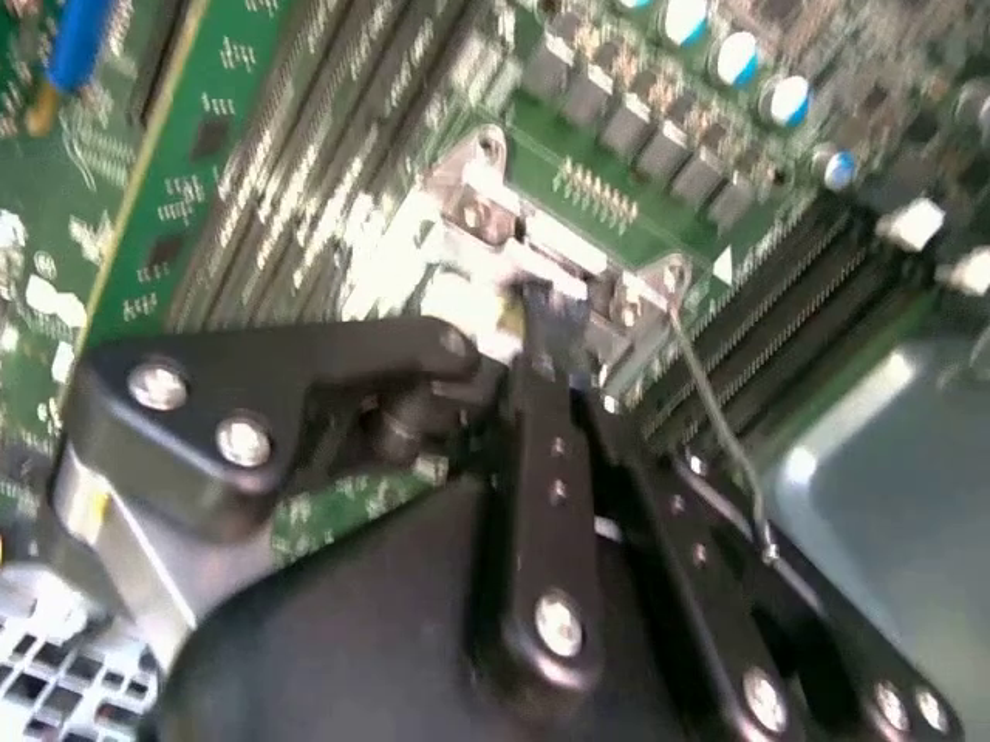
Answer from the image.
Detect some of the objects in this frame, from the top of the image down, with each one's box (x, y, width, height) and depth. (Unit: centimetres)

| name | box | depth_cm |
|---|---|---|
| black memory slot | [260, 0, 226, 323] | 13.2 |
| black memory slot | [210, 0, 200, 328] | 12.9 |
| green circuit board | [0, 0, 971, 553] | 15.2 |
| black memory slot | [128, 0, 62, 127] | 13.2 |
| black memory slot | [362, 0, 130, 196] | 14.4 |
| silver capacitor | [812, 142, 45, 50] | 13.4 |
| black memory slot | [639, 196, 212, 240] | 14.8 |
| white connector | [877, 198, 70, 54] | 12.9 |
| black memory slot | [650, 241, 216, 207] | 15.2 |
| white connector | [937, 246, 53, 51] | 13.5 |
| black memory slot | [691, 261, 208, 192] | 15.3 |
| perforated metal grille | [0, 574, 158, 168] | 22.8 |

